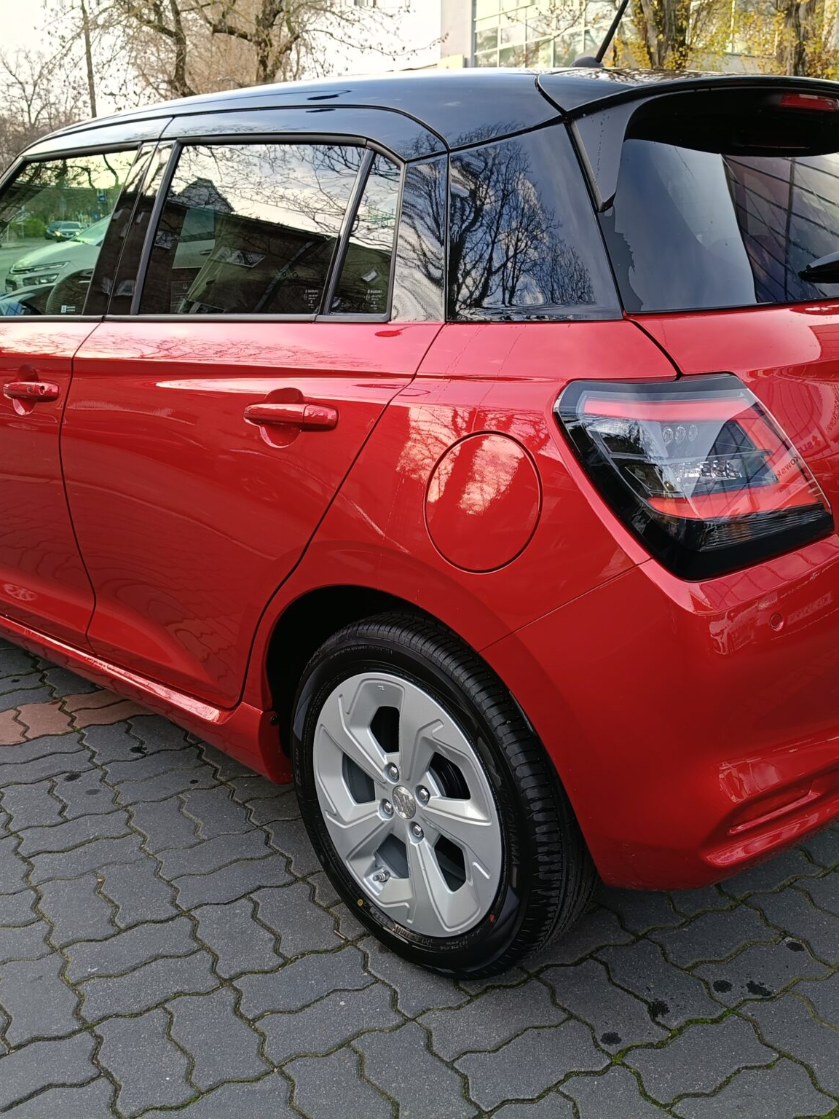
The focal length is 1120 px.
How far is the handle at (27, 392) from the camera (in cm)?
233.2
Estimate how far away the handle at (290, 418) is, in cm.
180.7
